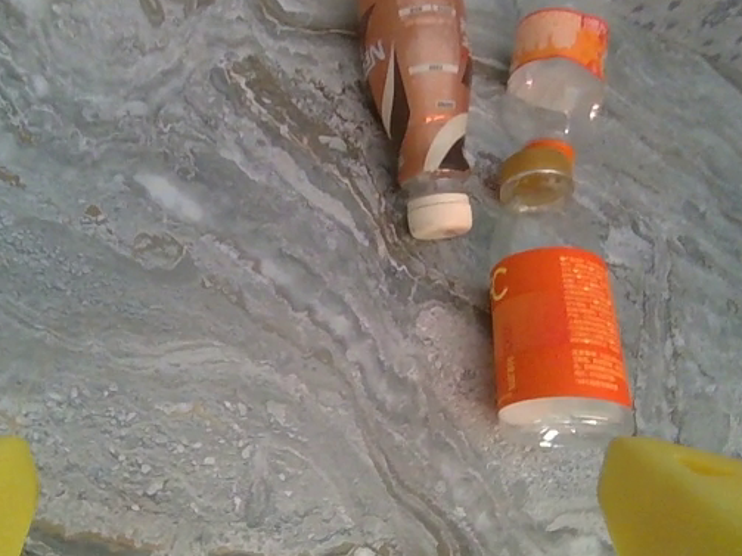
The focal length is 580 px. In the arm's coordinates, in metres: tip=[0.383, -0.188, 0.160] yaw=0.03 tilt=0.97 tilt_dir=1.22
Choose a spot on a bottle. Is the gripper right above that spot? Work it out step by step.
Bottle: pixel (410, 5)
Going straight down, the gripper lands at: (128, 494)
Error right in the image ≈ 0.098 m
Error up in the image ≈ 0.228 m
Image right, in the arm's axes = (cos(yaw), sin(yaw)) = (cos(0.03), sin(0.03)) = (1.000, 0.030)
Image up, in the arm's axes = (-sin(yaw), cos(yaw)) = (-0.030, 1.000)
Move = error right × image right + error up × image up = 0.098 × (1.000, 0.030) + 0.228 × (-0.030, 1.000) = (0.091, 0.231) m
Goal = tip + move = (0.383, -0.188) + (0.091, 0.231) = (0.474, 0.043) m
Length of the move = √(0.091² + 0.231²) = 0.248 m
Lined up (within 0.02 m)? 0.248 ≥ 0.02, so no
